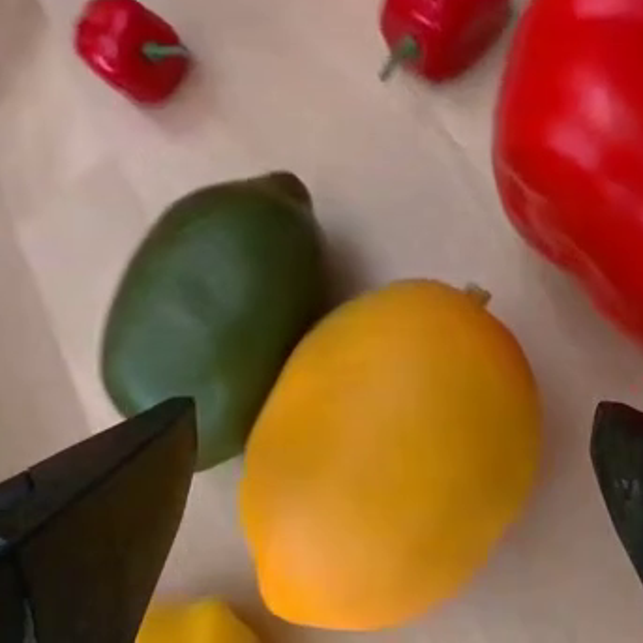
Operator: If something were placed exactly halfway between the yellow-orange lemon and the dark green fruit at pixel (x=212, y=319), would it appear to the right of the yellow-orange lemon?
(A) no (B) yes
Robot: (A)
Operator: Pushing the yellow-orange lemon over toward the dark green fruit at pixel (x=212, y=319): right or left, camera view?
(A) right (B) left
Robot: (B)
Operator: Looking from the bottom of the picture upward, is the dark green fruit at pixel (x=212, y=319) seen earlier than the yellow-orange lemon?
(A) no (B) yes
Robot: (A)
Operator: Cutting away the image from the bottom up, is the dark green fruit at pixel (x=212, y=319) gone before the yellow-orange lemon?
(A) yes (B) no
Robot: (B)
